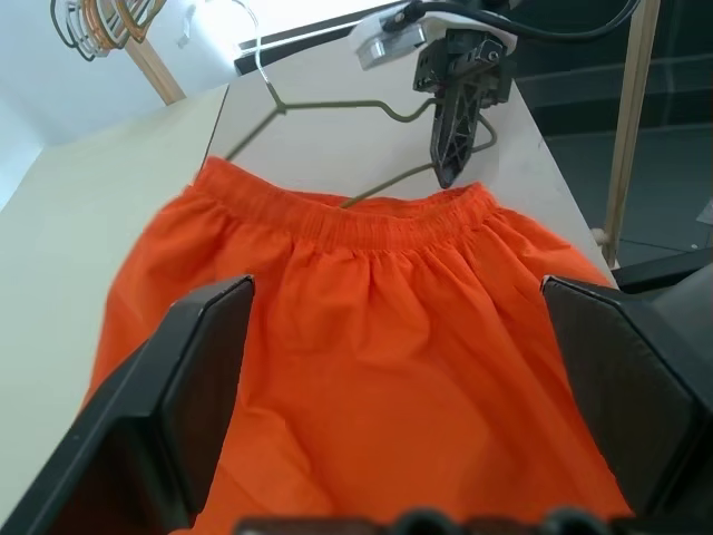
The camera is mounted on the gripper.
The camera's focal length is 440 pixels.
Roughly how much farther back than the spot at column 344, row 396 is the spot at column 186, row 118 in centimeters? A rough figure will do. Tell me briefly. 43 cm, approximately.
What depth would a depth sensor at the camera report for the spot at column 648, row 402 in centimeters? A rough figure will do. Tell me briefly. That's 7 cm.
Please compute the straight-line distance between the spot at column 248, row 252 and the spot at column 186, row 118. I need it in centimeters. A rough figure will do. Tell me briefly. Close to 50 cm.
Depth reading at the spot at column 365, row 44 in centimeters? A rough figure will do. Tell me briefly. Somewhere near 30 cm.
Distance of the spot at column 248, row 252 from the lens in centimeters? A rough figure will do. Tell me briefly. The camera is 30 cm from the spot at column 248, row 252.
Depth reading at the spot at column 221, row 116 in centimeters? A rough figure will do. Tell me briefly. Around 65 cm.
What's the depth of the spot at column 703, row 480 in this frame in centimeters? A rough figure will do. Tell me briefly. The camera is 6 cm from the spot at column 703, row 480.
